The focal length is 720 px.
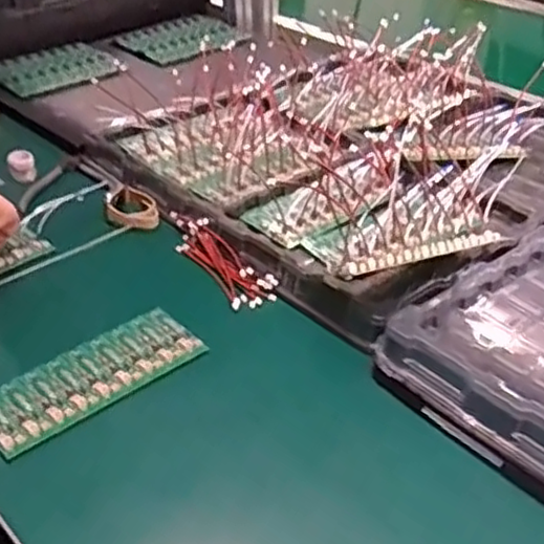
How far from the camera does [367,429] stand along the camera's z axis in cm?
58.0

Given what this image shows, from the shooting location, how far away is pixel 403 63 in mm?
1049

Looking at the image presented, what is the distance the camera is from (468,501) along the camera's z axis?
0.516 metres

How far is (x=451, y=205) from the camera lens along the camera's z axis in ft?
2.392

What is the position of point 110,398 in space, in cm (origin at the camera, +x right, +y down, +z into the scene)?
(-13.7, 10.8, 60.9)

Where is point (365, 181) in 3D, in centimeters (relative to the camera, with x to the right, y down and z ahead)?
(10.7, -10.3, 83.5)

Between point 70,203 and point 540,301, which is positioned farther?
point 70,203

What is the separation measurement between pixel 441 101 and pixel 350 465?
2.088 feet

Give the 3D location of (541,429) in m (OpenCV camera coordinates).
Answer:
(0.195, 0.114, 0.510)

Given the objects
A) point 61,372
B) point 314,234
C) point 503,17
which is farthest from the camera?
point 503,17

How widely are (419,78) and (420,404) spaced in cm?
60.5

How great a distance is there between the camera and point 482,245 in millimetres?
724

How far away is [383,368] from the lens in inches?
24.16

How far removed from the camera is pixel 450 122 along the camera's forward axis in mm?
920

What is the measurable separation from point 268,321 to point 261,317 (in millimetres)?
11

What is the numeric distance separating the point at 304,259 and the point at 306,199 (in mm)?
76

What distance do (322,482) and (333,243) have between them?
0.330m

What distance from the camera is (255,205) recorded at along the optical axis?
83.7 centimetres

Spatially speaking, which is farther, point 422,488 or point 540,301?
point 540,301

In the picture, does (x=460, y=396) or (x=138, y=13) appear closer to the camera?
(x=460, y=396)

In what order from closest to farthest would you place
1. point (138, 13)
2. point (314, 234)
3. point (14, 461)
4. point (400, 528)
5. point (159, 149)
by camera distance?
point (400, 528)
point (14, 461)
point (314, 234)
point (159, 149)
point (138, 13)

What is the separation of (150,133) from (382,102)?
327mm

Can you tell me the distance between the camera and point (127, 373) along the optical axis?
0.631 m
